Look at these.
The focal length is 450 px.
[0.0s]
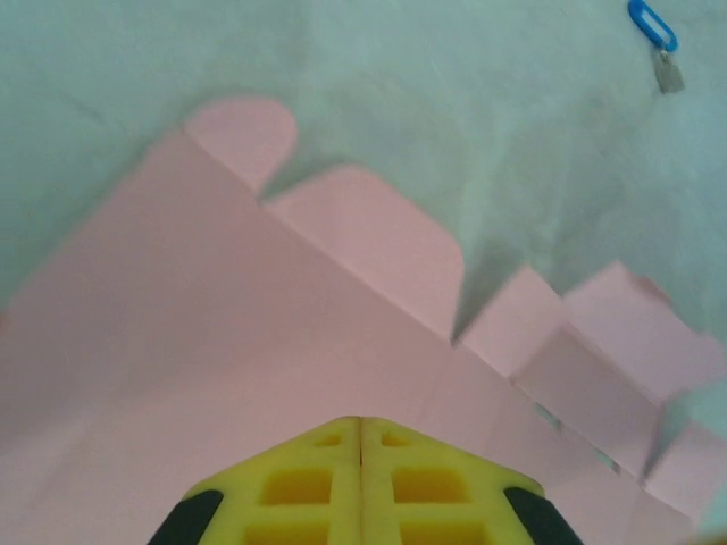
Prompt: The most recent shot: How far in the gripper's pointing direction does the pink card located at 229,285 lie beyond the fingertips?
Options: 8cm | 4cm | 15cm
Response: 8cm

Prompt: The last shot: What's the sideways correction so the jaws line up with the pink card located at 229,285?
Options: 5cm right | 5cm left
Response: 5cm left

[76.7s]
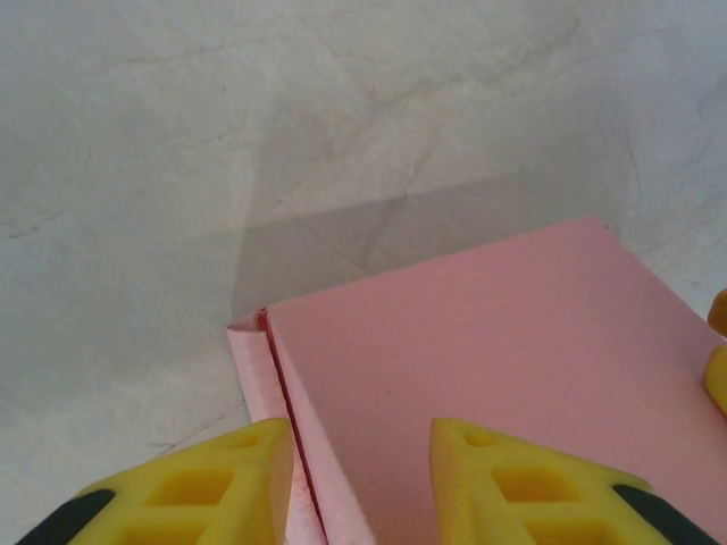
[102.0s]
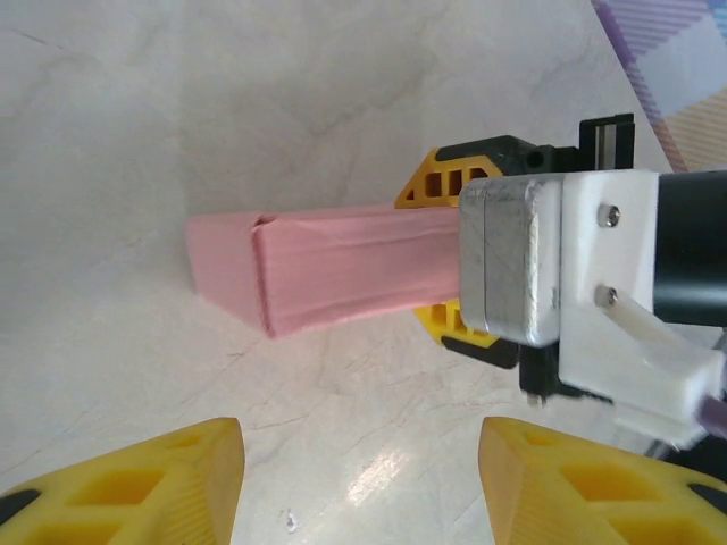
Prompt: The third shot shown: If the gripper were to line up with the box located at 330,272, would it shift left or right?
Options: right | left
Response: left

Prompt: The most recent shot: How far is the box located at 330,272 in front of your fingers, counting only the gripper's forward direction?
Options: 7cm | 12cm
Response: 7cm

